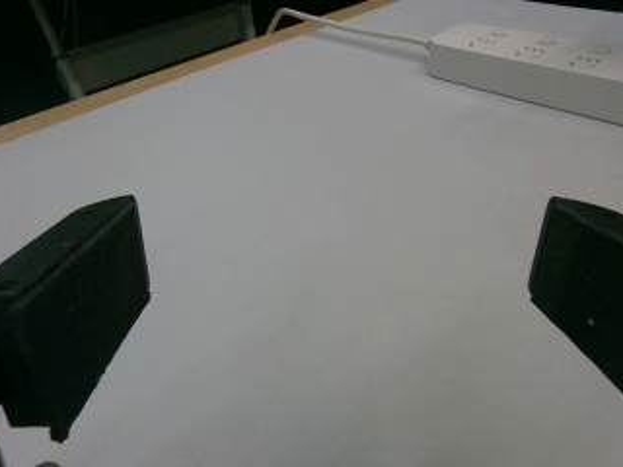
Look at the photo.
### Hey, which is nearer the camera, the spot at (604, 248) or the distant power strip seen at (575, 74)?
Closer: the spot at (604, 248)

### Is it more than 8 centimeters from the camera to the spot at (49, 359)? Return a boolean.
false

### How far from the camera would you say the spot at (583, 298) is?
The camera is 8.3 centimeters from the spot at (583, 298).

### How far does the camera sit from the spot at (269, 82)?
Close to 43.1 centimeters.

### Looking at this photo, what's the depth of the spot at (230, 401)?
About 17.6 centimeters.

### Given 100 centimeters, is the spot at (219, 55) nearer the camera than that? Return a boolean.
true

